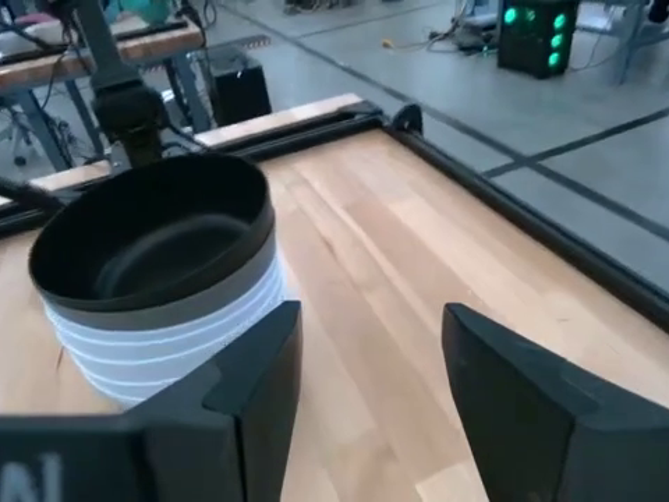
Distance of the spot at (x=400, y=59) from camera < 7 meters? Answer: yes
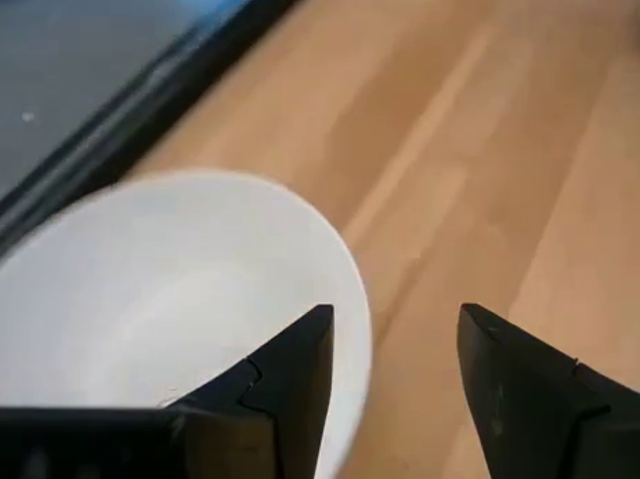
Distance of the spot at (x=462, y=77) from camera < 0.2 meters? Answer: no
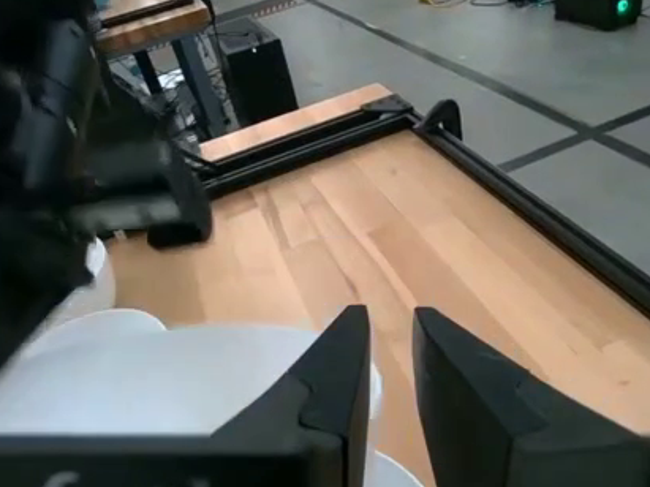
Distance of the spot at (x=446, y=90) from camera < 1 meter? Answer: no
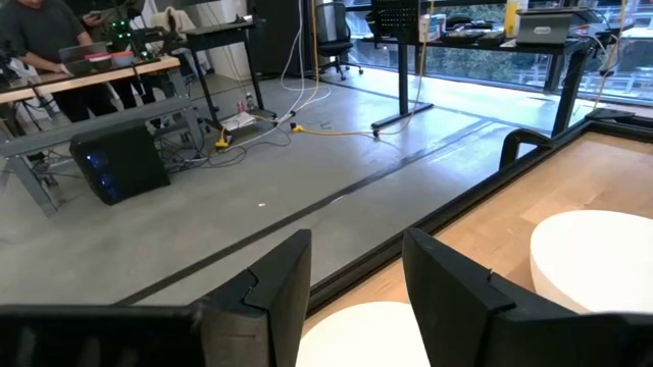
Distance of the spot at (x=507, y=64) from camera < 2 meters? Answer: no
